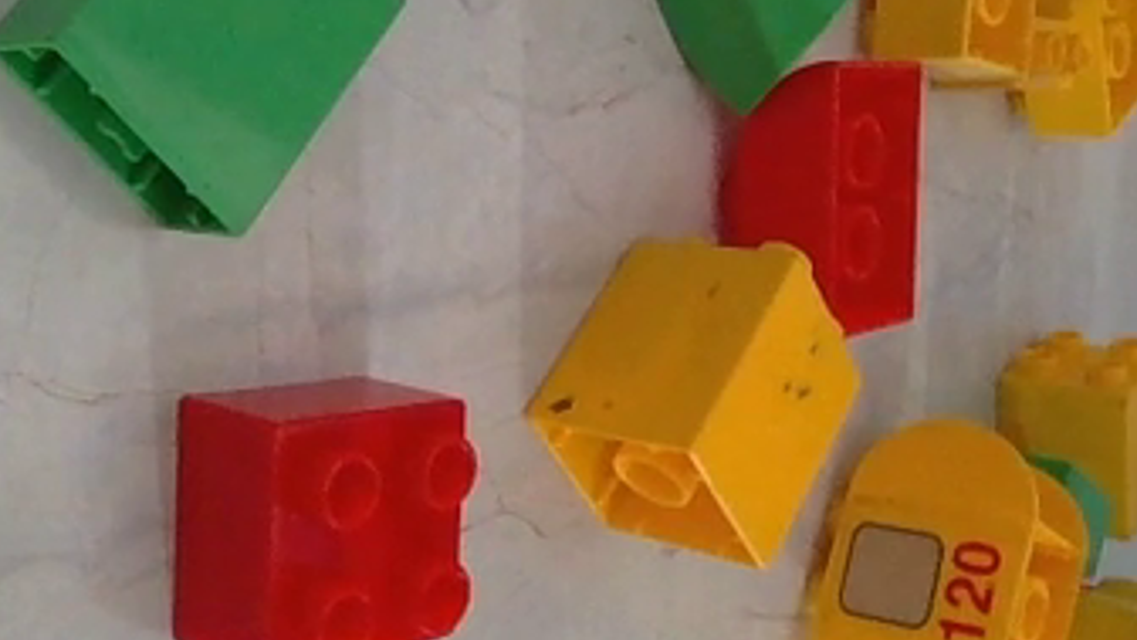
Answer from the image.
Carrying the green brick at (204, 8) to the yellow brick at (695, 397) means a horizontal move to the right in the frame.
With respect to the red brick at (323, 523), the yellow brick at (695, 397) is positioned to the right in the frame.
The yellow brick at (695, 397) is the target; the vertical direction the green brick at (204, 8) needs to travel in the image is down.
